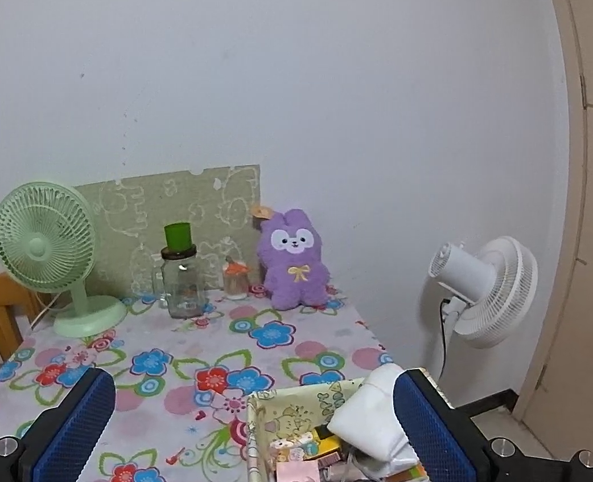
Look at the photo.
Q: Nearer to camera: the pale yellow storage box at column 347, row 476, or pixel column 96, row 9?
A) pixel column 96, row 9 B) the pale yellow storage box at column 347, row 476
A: B
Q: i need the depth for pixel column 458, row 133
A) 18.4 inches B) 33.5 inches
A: B
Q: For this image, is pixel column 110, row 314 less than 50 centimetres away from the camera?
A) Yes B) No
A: B
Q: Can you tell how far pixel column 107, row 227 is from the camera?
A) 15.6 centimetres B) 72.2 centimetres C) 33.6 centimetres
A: B
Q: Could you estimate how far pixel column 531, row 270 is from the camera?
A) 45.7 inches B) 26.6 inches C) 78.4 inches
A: B
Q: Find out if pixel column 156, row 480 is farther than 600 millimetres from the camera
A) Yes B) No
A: B
